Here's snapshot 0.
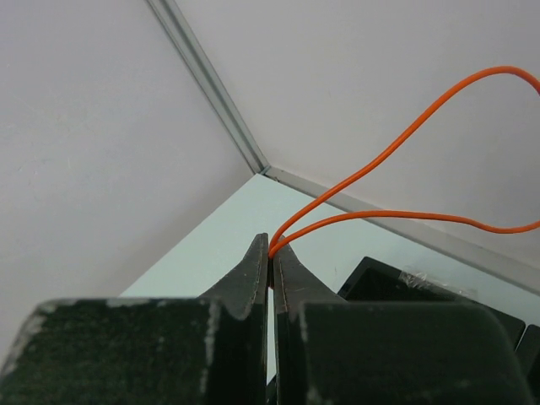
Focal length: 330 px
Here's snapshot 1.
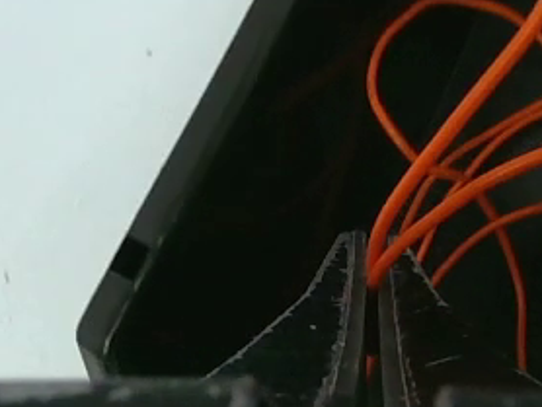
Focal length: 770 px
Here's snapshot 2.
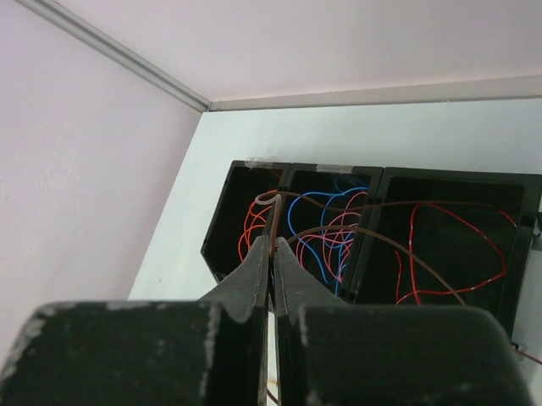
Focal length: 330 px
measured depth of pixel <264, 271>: 99 mm
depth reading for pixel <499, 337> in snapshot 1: 180 mm
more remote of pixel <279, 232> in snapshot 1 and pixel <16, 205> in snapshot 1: Pixel <16, 205> in snapshot 1
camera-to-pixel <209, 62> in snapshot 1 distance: 260 mm
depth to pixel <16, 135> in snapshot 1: 292 mm
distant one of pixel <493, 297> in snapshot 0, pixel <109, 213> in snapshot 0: Pixel <109, 213> in snapshot 0
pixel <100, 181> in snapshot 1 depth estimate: 266 mm
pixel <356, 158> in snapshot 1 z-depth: 184 mm
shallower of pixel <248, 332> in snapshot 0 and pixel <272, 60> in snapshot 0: Pixel <248, 332> in snapshot 0
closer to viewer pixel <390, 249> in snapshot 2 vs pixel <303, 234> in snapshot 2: Pixel <390, 249> in snapshot 2
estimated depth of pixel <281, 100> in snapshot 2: 606 mm
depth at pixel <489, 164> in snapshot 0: 269 mm
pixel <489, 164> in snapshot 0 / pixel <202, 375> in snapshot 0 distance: 305 mm
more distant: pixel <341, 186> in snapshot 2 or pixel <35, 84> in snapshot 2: Pixel <35, 84> in snapshot 2
